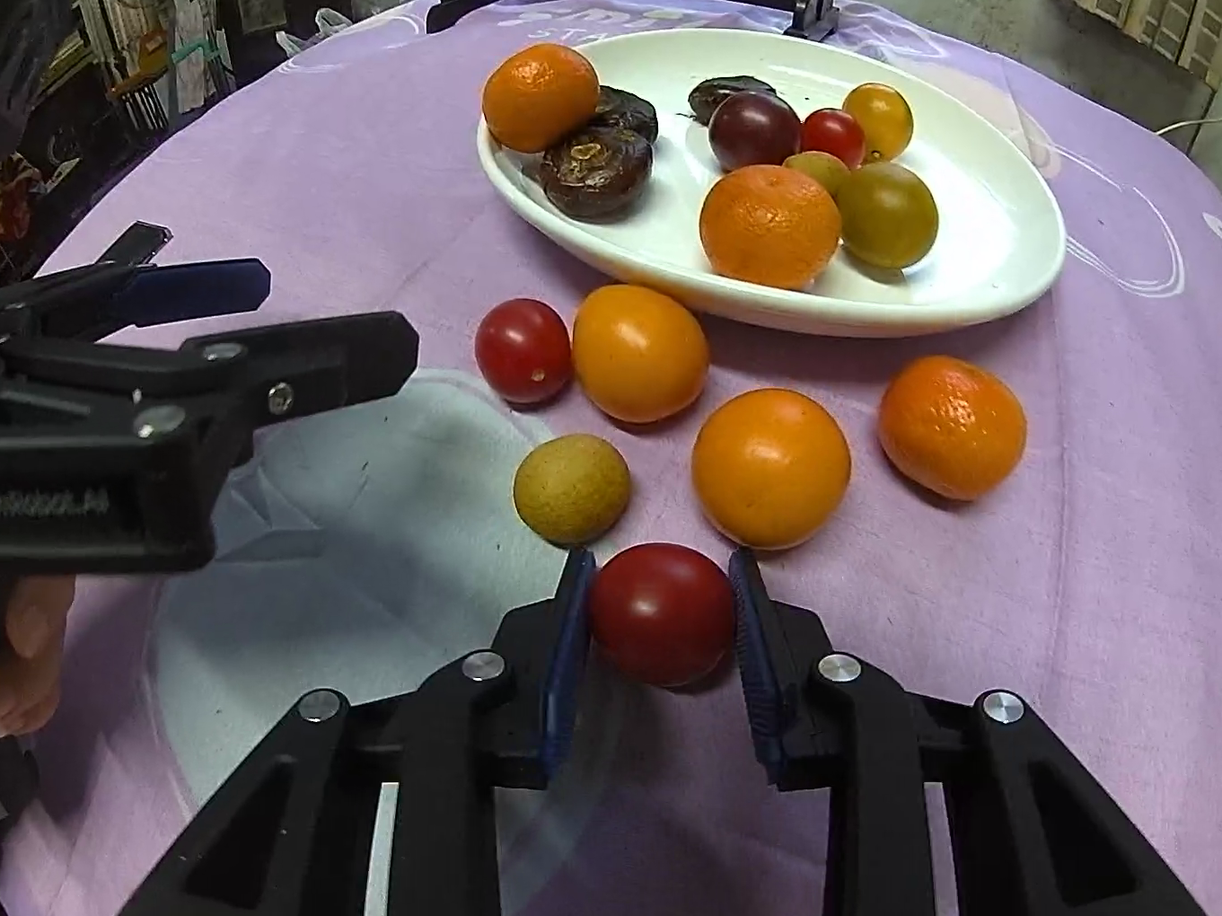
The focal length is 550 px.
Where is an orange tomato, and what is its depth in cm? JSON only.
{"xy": [637, 348], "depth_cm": 13.8}
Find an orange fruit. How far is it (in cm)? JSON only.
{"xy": [772, 457], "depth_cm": 11.6}
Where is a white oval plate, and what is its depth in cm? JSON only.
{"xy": [997, 255], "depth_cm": 18.8}
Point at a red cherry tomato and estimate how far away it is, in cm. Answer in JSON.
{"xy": [662, 612], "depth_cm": 10.1}
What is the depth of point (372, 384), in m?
0.102
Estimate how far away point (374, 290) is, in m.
0.183
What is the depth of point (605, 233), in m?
0.189
